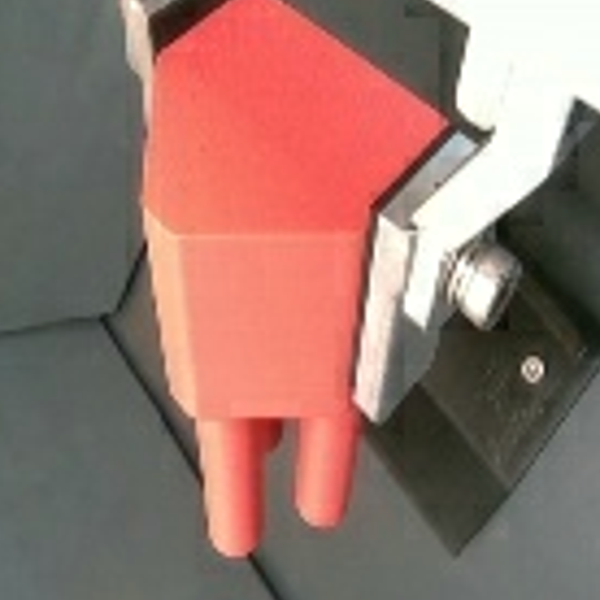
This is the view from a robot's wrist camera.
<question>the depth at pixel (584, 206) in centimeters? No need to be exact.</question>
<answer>It's roughly 35 centimetres from the lens.</answer>
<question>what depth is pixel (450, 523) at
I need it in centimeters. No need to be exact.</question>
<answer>I'd estimate 34 centimetres.</answer>
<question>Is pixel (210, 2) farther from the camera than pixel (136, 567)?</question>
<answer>no</answer>
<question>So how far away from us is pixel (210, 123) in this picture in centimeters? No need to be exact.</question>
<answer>Around 12 centimetres.</answer>
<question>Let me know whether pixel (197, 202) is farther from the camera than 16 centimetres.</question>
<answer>no</answer>
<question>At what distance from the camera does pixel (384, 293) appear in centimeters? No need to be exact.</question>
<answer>Somewhere near 11 centimetres.</answer>
